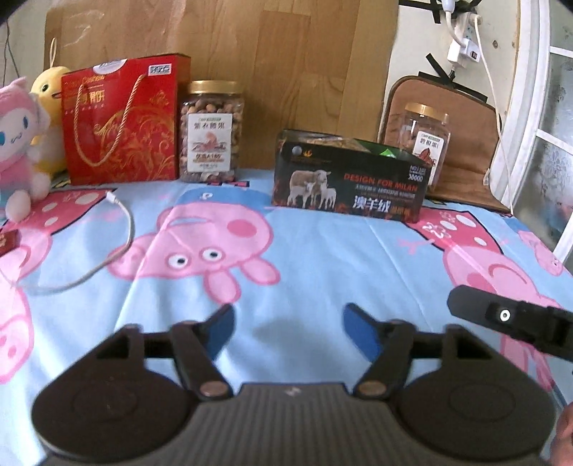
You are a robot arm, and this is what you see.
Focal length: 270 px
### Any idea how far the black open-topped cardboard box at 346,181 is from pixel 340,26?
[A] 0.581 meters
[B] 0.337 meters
B

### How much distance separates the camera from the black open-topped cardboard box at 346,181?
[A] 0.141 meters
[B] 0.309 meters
B

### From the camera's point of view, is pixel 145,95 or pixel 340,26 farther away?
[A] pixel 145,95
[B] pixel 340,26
B

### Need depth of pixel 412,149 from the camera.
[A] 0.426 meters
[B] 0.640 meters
A

